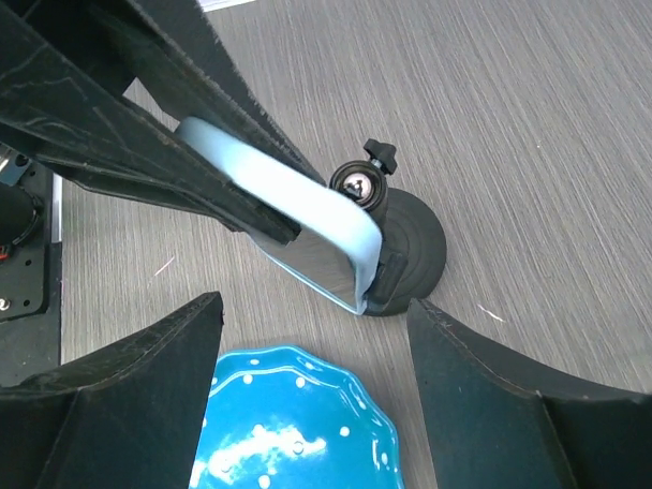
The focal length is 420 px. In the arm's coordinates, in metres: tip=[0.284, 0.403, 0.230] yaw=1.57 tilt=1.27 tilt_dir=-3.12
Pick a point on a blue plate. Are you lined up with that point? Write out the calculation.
Blue plate: pixel (296, 442)
Going straight down, the gripper lands at: (331, 374)
Offset right in the picture ≈ -0.026 m
Offset up in the picture ≈ -0.049 m
Picture right, in the arm's axes = (cos(yaw), sin(yaw)) = (cos(1.57), sin(1.57)) = (0.001, 1.000)
Picture up, in the arm's axes = (-sin(yaw), cos(yaw)) = (-1.000, 0.001)
Move = offset right × picture right + offset up × picture up = -0.026 × (0.001, 1.000) + (-0.049) × (-1.000, 0.001) = (0.049, -0.026) m
Goal = tip + move = (0.284, 0.403) + (0.049, -0.026) = (0.333, 0.377) m
Distance to move = √(0.049² + (-0.026)²) = 0.055 m
Lined up (within 0.02 m)? 0.055 ≥ 0.02, so no
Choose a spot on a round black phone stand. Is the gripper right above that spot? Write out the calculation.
Round black phone stand: pixel (411, 227)
Going straight down, the gripper lands at: (331, 374)
Offset right in the picture ≈ 0.069 m
Offset up in the picture ≈ 0.120 m
Picture right, in the arm's axes = (cos(yaw), sin(yaw)) = (cos(1.57), sin(1.57)) = (0.001, 1.000)
Picture up, in the arm's axes = (-sin(yaw), cos(yaw)) = (-1.000, 0.001)
Move = offset right × picture right + offset up × picture up = 0.069 × (0.001, 1.000) + 0.120 × (-1.000, 0.001) = (-0.120, 0.069) m
Goal = tip + move = (0.284, 0.403) + (-0.120, 0.069) = (0.164, 0.472) m
Distance to move = √((-0.120)² + 0.069²) = 0.138 m
Lined up (within 0.02 m)? 0.138 ≥ 0.02, so no
